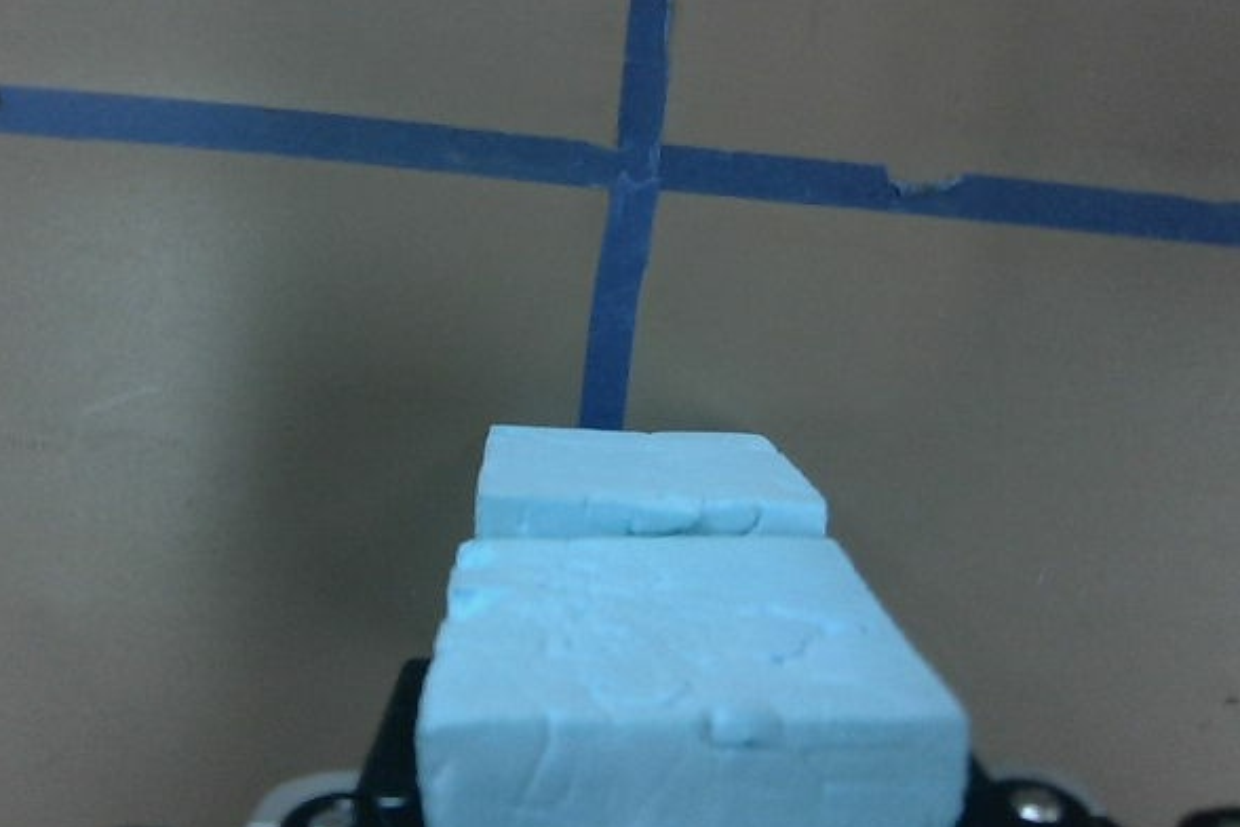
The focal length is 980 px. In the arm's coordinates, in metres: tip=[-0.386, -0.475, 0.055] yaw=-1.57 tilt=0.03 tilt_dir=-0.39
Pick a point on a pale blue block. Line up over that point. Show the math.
Pale blue block: pixel (684, 716)
Going straight down, the gripper lands at: (626, 582)
Gap right in the image ≈ 0.000 m
Gap up in the image ≈ 0.020 m (as if seen from straight overhead; perspective puts the point's pixel below the landing spot)
Image right, in the arm's axes = (cos(yaw), sin(yaw)) = (cos(-1.57), sin(-1.57)) = (0.001, -1.000)
Image up, in the arm's axes = (-sin(yaw), cos(yaw)) = (1.000, 0.001)
Move = gap right × image right + gap up × image up = 0.000 × (0.001, -1.000) + 0.020 × (1.000, 0.001) = (0.020, 0.000) m
Target = tip + move = (-0.386, -0.475) + (0.020, 0.000) = (-0.366, -0.475) m
Distance to move = √(0.020² + 0.000²) = 0.02000 m
Lined up before moving (within 0.02 m)? 0.02000 ≥ 0.02, so no
